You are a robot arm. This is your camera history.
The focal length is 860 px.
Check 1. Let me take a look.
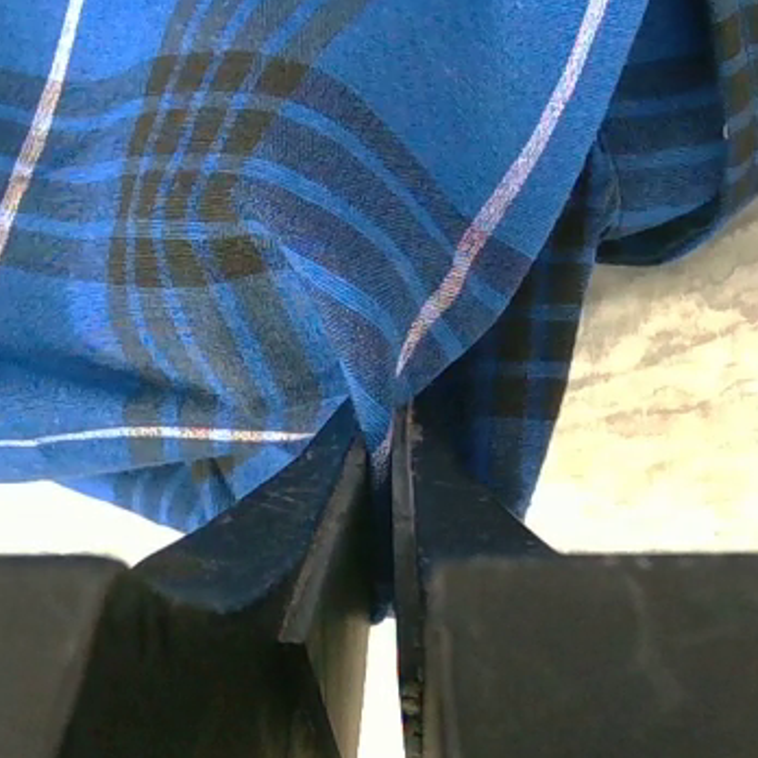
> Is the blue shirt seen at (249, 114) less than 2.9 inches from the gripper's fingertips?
yes
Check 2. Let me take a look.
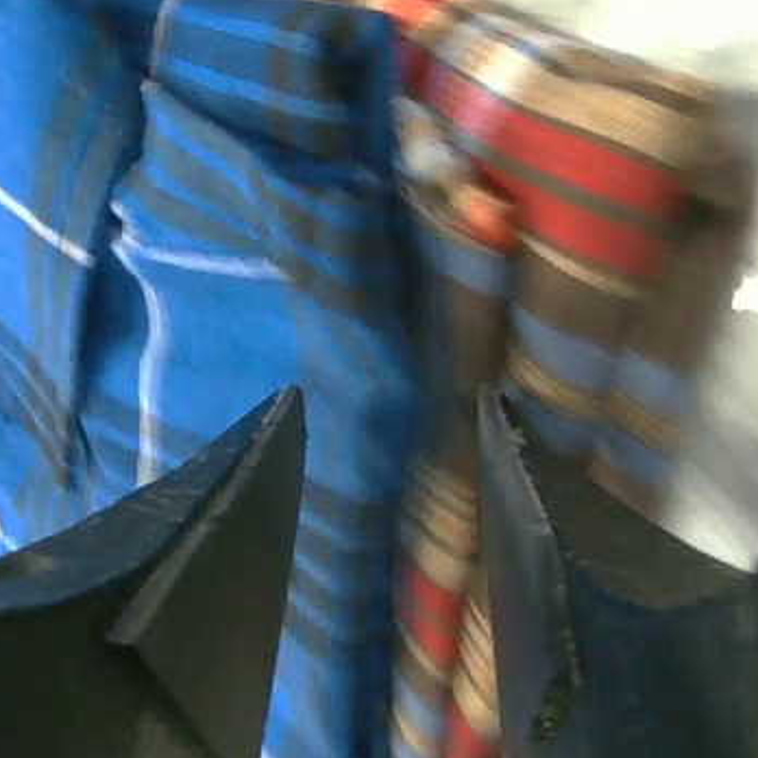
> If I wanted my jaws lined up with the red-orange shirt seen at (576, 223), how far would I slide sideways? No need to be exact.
1 inch right
